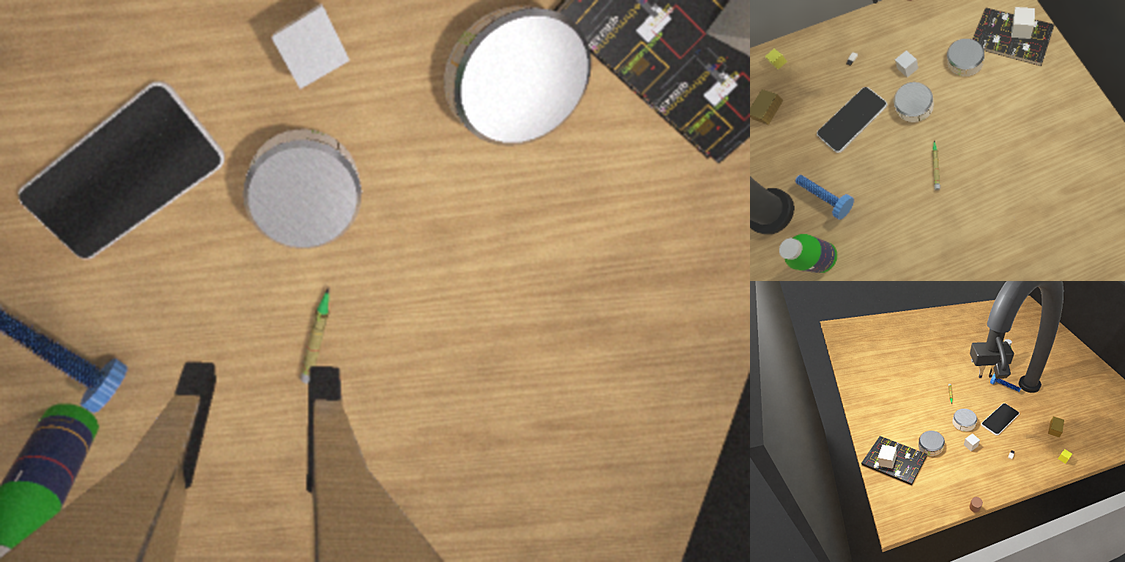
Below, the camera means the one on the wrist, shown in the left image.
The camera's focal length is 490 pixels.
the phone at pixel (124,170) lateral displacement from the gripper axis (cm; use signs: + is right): -13.1
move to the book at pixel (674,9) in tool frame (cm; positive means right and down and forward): (23.8, -6.4, 25.3)
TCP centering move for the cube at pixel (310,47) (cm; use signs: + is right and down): (0.9, -4.5)
